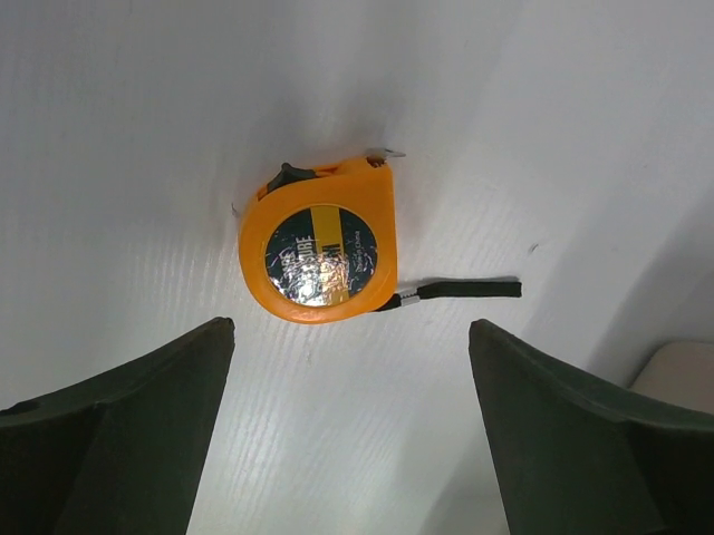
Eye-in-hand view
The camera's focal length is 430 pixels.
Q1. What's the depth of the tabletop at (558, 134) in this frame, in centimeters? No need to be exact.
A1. 17 centimeters

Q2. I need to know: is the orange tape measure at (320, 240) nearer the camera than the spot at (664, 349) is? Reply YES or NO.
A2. YES

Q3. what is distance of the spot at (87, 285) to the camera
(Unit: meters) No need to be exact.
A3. 0.17 meters

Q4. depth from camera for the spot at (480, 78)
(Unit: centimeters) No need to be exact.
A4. 16 centimeters

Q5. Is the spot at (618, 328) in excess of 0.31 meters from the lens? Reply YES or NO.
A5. NO

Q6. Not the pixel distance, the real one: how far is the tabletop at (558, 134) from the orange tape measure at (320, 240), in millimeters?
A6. 104 millimeters

